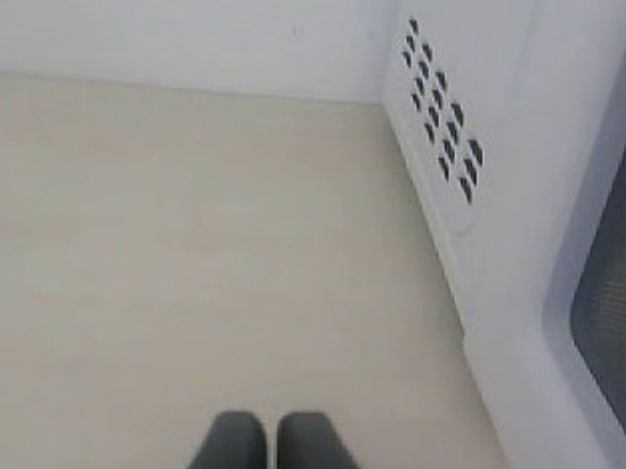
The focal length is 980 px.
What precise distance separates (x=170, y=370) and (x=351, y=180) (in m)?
0.215

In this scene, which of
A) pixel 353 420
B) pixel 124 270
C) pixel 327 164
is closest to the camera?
pixel 353 420

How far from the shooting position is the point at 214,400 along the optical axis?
0.415 metres

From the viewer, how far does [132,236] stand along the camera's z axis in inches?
20.33

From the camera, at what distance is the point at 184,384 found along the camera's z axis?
421 millimetres

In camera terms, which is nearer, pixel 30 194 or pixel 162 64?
pixel 30 194

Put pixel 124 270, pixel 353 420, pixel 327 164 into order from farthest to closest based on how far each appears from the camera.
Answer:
1. pixel 327 164
2. pixel 124 270
3. pixel 353 420

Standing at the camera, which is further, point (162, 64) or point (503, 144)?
point (162, 64)

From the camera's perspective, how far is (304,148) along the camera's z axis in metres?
0.630

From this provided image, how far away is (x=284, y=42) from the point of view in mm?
661

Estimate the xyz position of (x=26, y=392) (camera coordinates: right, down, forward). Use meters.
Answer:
(-0.119, 0.066, 0.404)

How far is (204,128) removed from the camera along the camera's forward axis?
638mm

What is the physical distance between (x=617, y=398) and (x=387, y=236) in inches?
9.11

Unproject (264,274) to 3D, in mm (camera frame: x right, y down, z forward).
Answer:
(-25, 21, 503)

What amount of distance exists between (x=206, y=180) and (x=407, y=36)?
149 mm

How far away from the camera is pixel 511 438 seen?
15.74 inches

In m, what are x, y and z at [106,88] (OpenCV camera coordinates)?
(-0.141, -0.099, 0.670)

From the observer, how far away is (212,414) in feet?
1.337

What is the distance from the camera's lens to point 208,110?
66.2 centimetres

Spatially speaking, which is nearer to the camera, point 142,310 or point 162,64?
point 142,310

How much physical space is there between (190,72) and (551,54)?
0.348 m

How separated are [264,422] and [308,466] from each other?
0.041ft

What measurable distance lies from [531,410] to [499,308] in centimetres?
5.0
